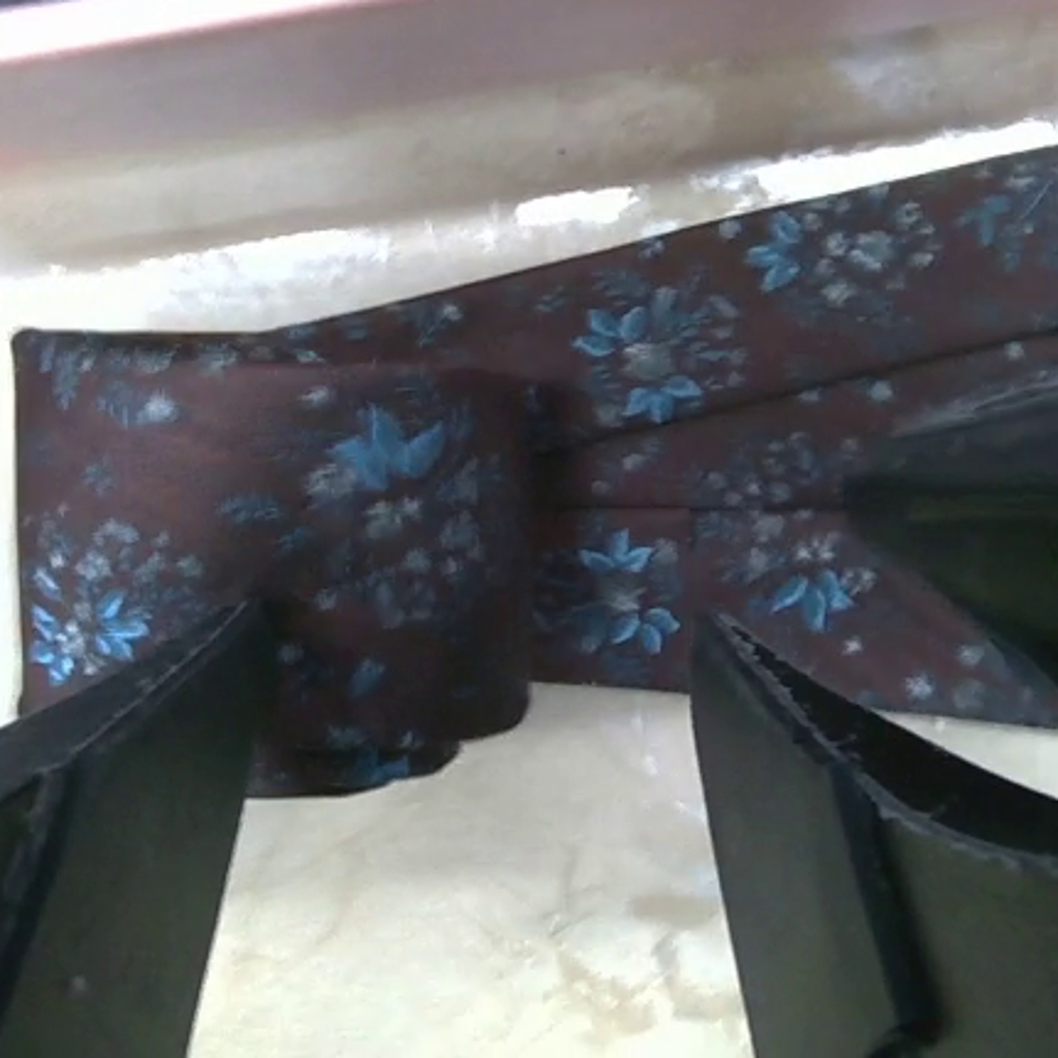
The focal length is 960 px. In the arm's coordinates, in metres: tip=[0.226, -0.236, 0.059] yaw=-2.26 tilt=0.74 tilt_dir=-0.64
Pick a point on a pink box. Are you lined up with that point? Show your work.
Pink box: at (173, 65)
Spot straight below the gripper: (477, 630)
Offset right in the picture ~ -0.037 m
Offset up in the picture ~ 0.080 m
Picture right, in the arm's axes = (cos(yaw), sin(yaw)) = (cos(-2.26), sin(-2.26)) = (-0.636, -0.772)
Picture up, in the arm's axes = (-sin(yaw), cos(yaw)) = (0.772, -0.636)
Move = offset right * picture right + offset up * picture up = -0.037 * (-0.636, -0.772) + 0.080 * (0.772, -0.636) = (0.085, -0.022) m
Target = tip + move = (0.226, -0.236) + (0.085, -0.022) = (0.311, -0.258) m
Distance to move = sqrt(0.085**2 + (-0.022)**2) = 0.088 m
Lined up (within 0.02 m)? 0.088 >= 0.02, so no
